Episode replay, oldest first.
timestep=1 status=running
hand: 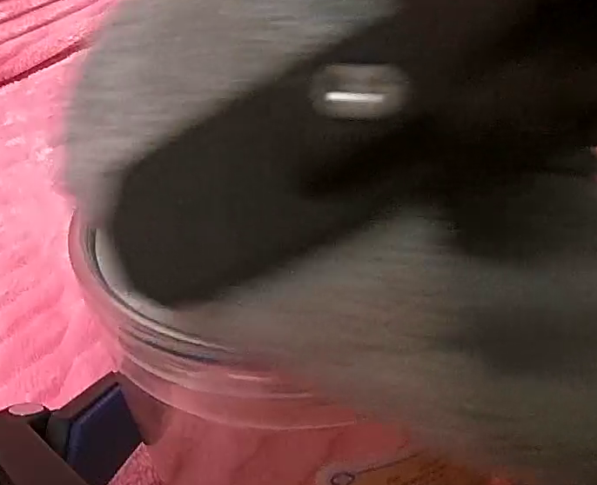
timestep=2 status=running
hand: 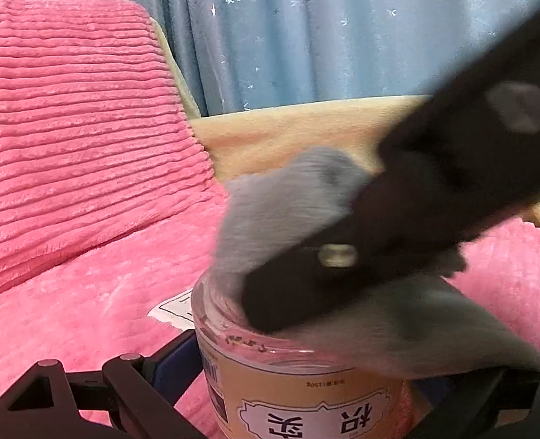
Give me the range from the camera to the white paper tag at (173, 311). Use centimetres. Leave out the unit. 28.4
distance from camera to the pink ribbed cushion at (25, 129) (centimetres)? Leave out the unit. 40.2
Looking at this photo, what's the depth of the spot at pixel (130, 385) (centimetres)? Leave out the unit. 8.1
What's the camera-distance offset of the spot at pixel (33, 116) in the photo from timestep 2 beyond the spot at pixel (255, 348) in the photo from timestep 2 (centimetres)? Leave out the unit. 31.6
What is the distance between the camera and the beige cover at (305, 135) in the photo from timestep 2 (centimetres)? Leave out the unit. 56.5
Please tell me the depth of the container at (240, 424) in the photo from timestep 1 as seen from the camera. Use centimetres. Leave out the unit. 8.8
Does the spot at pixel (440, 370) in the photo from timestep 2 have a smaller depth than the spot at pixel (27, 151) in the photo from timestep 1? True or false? True.
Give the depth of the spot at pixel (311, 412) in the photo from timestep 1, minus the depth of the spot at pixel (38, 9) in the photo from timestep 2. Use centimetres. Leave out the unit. -36.5
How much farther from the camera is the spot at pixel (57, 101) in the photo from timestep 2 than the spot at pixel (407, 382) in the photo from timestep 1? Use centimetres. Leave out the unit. 37.2
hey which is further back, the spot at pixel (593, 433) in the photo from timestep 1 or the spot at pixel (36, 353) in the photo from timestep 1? spot at pixel (36, 353) in the photo from timestep 1
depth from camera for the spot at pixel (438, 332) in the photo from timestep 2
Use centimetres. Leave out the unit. 8.5
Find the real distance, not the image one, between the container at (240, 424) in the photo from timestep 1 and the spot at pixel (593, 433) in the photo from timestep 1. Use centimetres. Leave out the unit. 4.7
